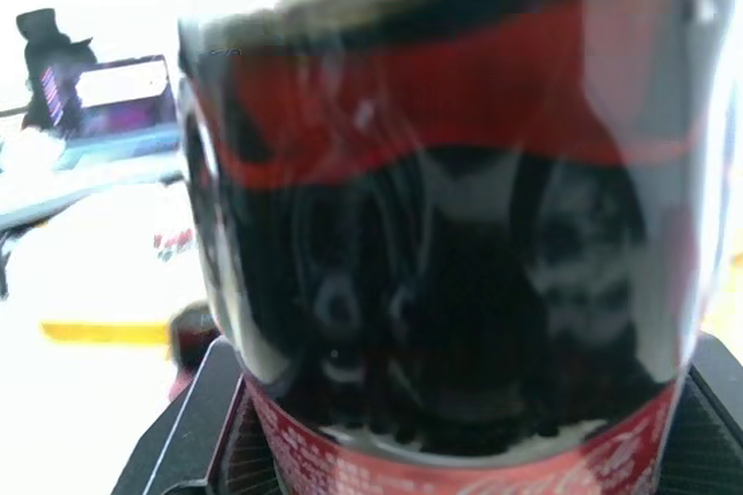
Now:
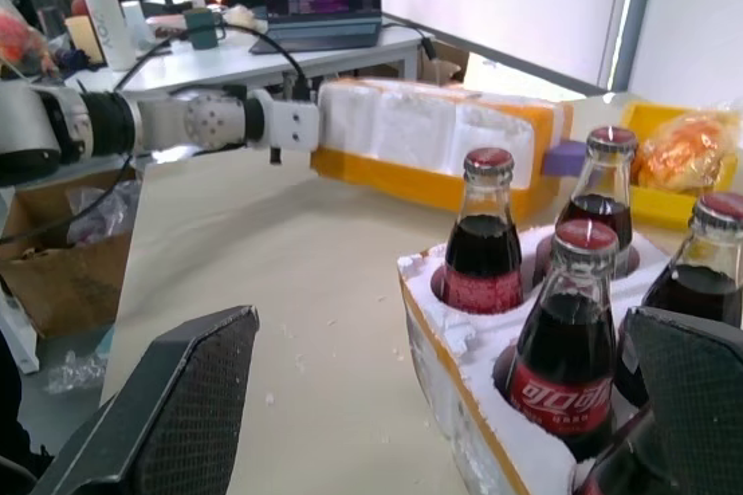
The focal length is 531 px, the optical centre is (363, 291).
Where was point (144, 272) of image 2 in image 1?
out of view
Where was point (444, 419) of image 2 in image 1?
out of view
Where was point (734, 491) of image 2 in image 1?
on the gripper
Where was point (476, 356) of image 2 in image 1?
hidden
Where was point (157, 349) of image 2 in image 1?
on the gripper
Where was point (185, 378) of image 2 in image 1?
on the gripper
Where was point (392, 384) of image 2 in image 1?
out of view
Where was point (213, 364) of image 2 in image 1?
on the gripper
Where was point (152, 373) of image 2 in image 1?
on the gripper
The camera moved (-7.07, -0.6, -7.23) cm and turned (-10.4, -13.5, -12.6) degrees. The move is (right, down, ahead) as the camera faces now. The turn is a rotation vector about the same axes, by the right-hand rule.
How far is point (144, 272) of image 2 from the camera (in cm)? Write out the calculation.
In image 1: out of view, so can't triangulate
Depth ≈ 54.9 cm
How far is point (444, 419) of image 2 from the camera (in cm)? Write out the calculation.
In image 1: out of view, so can't triangulate
Depth ≈ 34.5 cm
